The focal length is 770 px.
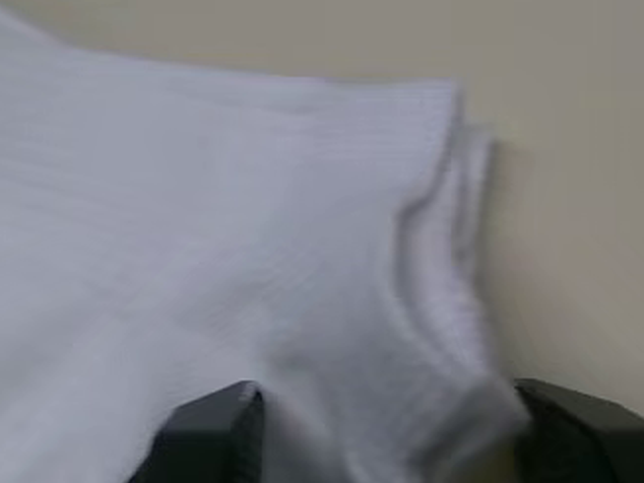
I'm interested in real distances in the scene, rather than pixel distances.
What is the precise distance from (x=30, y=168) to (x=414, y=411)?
0.083 meters

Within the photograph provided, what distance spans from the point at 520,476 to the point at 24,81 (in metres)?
0.110

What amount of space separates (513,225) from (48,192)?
0.075 meters

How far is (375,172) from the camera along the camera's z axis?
107 millimetres

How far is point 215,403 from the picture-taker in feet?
0.274

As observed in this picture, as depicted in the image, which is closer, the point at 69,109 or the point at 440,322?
the point at 440,322

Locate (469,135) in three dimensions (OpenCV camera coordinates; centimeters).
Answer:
(2.1, -1.5, 11.0)

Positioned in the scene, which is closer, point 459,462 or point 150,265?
point 459,462

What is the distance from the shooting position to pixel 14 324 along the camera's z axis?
11.4cm

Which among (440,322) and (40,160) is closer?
(440,322)

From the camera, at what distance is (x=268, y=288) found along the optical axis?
104mm

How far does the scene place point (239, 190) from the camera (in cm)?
11.7

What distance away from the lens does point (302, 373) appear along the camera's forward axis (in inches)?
3.74

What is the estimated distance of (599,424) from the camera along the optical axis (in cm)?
7.4

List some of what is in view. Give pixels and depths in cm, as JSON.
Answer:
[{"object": "bunched cuff", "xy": [453, 310], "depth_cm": 9.1}]

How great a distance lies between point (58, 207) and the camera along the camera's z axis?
0.126 meters

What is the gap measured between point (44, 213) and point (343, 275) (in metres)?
0.056

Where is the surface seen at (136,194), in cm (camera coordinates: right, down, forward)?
(-2.9, -0.7, 12.3)
